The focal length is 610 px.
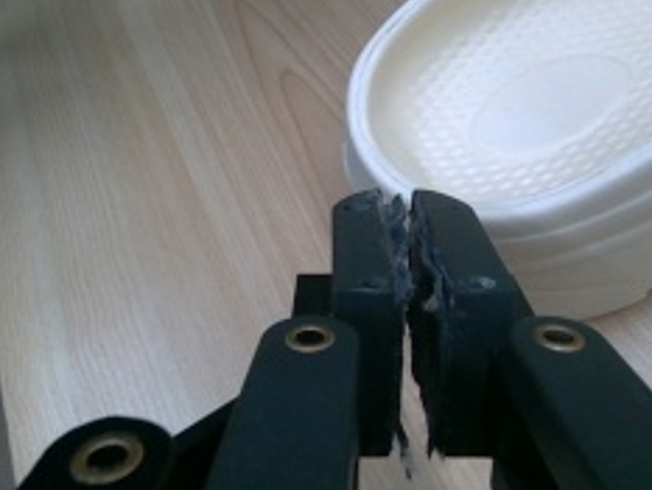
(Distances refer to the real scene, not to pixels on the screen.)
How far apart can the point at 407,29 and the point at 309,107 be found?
2.23 inches

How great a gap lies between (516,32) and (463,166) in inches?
1.92

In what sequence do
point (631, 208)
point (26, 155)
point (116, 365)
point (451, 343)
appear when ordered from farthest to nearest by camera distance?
point (26, 155)
point (116, 365)
point (631, 208)
point (451, 343)

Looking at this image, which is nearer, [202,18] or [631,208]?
[631,208]

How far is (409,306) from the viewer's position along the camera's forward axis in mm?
90

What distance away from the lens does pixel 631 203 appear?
103 mm

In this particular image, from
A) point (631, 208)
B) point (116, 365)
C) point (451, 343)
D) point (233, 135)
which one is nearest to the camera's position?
point (451, 343)

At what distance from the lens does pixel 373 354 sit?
0.078m

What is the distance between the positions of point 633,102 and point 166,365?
149mm

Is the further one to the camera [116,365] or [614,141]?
[116,365]

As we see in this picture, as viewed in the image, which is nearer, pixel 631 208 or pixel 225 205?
pixel 631 208

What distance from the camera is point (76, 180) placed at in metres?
0.225

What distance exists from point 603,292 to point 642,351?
0.91 inches

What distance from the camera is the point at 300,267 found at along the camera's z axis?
0.181 metres

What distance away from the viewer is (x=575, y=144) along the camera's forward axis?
6.07 inches

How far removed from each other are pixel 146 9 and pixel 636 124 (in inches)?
7.97

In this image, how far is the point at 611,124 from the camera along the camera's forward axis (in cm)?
15.6

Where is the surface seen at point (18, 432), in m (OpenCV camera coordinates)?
(-0.090, 0.055, 0.184)

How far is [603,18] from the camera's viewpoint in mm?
170

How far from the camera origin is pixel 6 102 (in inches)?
10.18

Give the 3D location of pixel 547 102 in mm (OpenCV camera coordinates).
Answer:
(60, -39, 162)

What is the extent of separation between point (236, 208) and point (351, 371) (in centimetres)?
13.7

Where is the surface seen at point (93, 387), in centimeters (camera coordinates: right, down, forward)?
(-6.8, 4.2, 18.4)
